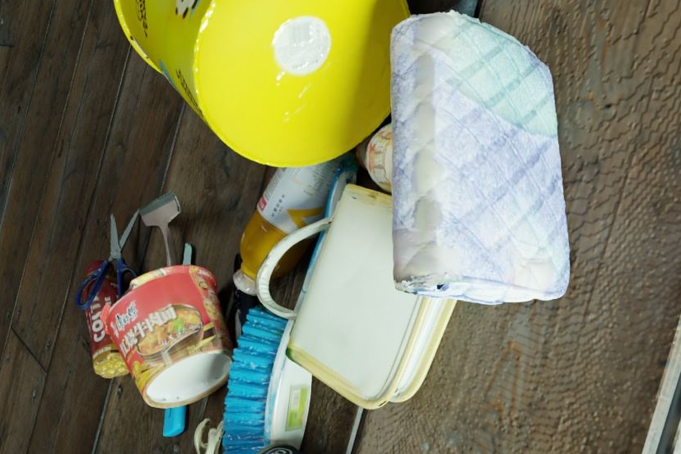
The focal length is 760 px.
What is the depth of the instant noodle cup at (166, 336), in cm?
83.4
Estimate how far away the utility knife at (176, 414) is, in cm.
93.2
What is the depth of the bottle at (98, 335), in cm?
106.6
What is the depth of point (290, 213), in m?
0.717
